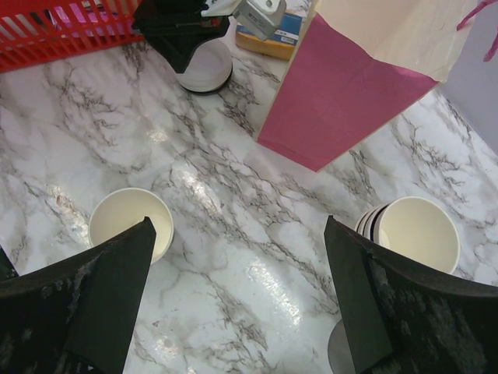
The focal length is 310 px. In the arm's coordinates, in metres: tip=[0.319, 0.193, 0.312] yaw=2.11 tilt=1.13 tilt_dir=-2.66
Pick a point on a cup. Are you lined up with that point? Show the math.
Cup: at (412, 227)
Spot straight below the gripper: (222, 254)
Offset right in the image ≈ 0.196 m
Offset up in the image ≈ 0.020 m
Image right, in the arm's axes = (cos(yaw), sin(yaw)) = (cos(2.11), sin(2.11)) = (-0.513, 0.858)
Image up, in the arm's axes = (-sin(yaw), cos(yaw)) = (-0.858, -0.513)
Move = offset right * image right + offset up * image up = 0.196 * (-0.513, 0.858) + 0.020 * (-0.858, -0.513) = (-0.118, 0.158) m
Target = tip + move = (0.319, 0.193) + (-0.118, 0.158) = (0.201, 0.351) m
Distance to move = sqrt((-0.118)^2 + 0.158^2) = 0.197 m
Lined up (within 0.02 m)? 0.197 >= 0.02, so no
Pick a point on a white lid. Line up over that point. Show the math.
White lid: at (208, 70)
Spot straight below the gripper: (222, 254)
Offset right in the image ≈ -0.027 m
Offset up in the image ≈ 0.275 m
Image right, in the arm's axes = (cos(yaw), sin(yaw)) = (cos(2.11), sin(2.11)) = (-0.513, 0.858)
Image up, in the arm's axes = (-sin(yaw), cos(yaw)) = (-0.858, -0.513)
Move = offset right * image right + offset up * image up = -0.027 * (-0.513, 0.858) + 0.275 * (-0.858, -0.513) = (-0.222, -0.164) m
Target = tip + move = (0.319, 0.193) + (-0.222, -0.164) = (0.097, 0.029) m
Distance to move = sqrt((-0.222)^2 + (-0.164)^2) = 0.276 m
Lined up before moving (within 0.02 m)? 0.276 >= 0.02, so no
